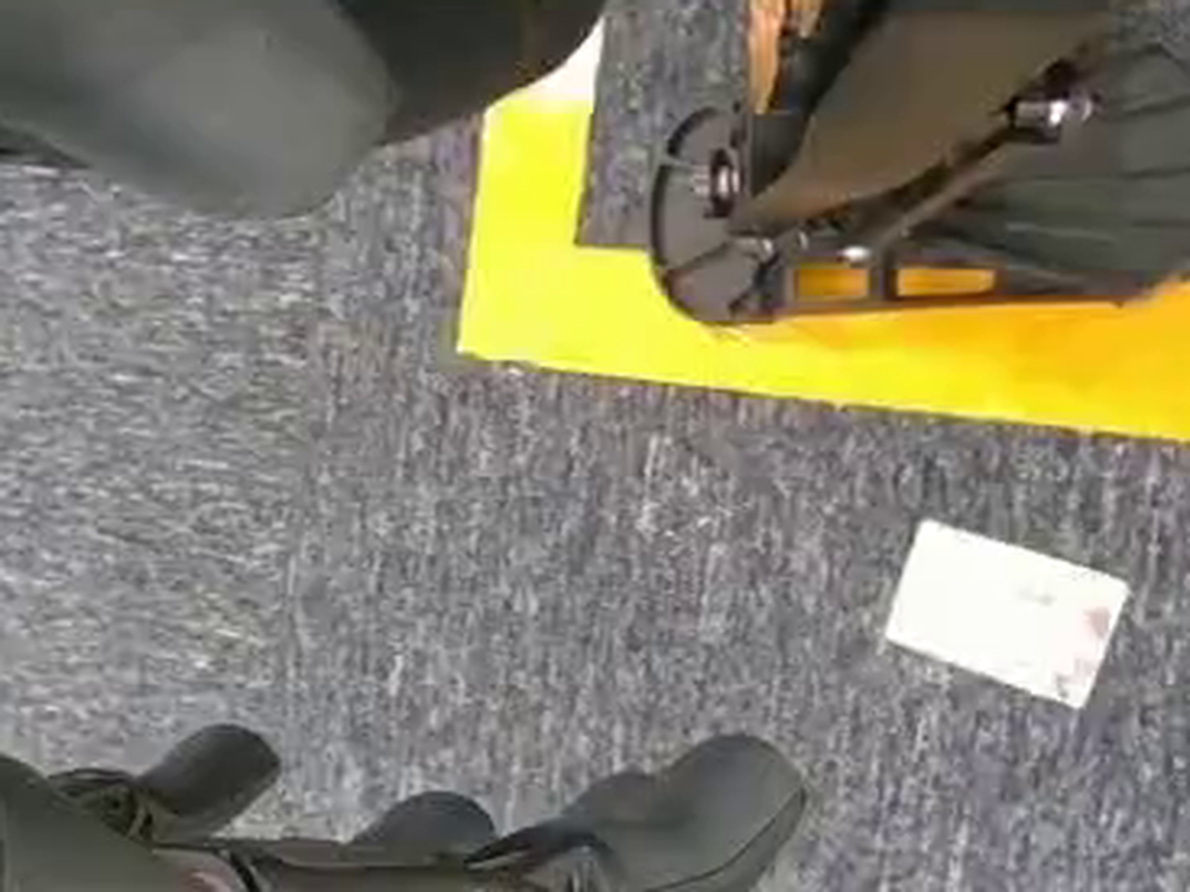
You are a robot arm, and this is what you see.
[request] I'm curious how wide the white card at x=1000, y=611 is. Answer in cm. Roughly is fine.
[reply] 5 centimetres
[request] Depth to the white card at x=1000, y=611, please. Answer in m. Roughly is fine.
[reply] 0.57 metres
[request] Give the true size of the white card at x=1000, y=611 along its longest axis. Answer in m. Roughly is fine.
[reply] 0.08 metres
